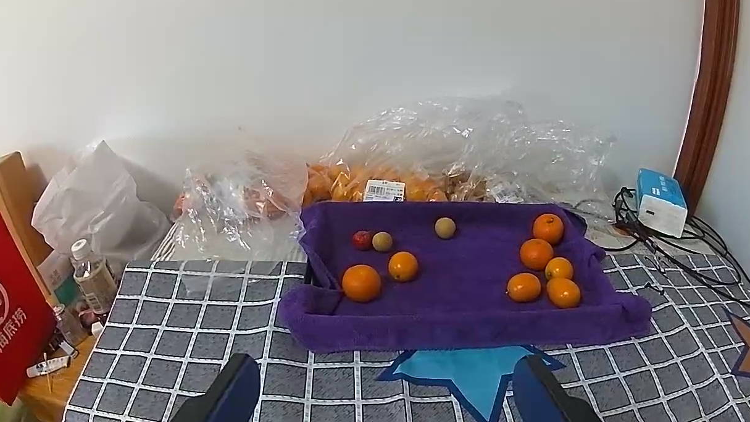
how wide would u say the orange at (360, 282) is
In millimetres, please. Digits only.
40
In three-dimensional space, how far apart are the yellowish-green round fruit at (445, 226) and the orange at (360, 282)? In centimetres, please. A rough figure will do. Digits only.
15
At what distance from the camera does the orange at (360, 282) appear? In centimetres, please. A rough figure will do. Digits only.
38
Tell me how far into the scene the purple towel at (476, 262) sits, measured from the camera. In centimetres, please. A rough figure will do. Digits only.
44
